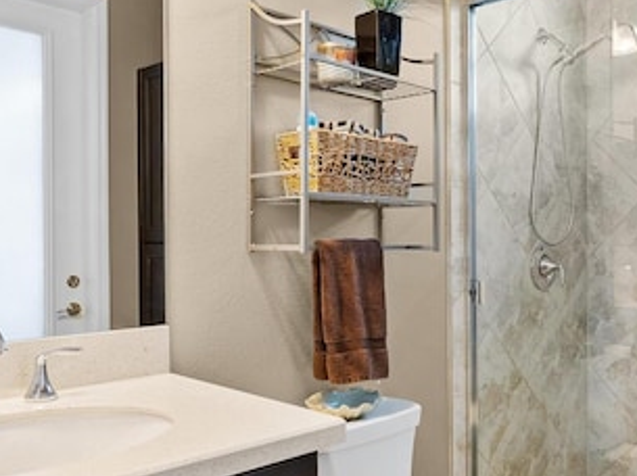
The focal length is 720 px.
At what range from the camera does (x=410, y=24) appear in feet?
6.73

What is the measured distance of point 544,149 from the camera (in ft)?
7.52

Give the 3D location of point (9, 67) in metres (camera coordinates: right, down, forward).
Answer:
(-0.55, -0.31, 1.39)

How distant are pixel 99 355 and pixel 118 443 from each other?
0.26m

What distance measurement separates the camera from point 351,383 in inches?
65.8

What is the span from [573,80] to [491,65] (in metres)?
0.28

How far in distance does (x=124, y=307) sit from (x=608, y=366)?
1.56 meters

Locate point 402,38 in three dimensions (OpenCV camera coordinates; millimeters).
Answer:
(229, -536, 1932)

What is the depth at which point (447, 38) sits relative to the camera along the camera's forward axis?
2165mm

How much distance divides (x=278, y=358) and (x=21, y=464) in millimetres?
650

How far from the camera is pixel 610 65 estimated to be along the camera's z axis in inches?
85.9

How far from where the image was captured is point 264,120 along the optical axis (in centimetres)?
171

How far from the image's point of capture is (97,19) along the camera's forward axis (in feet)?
4.94

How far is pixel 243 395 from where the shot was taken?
1.35 metres

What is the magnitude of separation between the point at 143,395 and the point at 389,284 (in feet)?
2.72

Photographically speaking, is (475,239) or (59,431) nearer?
(59,431)

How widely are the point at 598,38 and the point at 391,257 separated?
0.96 meters

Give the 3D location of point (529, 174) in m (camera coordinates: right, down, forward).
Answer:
(0.69, -0.21, 2.29)

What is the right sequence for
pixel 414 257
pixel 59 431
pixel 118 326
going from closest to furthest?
pixel 59 431
pixel 118 326
pixel 414 257

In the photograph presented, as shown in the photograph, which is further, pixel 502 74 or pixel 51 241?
pixel 502 74

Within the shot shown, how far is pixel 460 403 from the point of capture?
7.20 ft

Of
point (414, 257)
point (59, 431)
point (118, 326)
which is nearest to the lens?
point (59, 431)
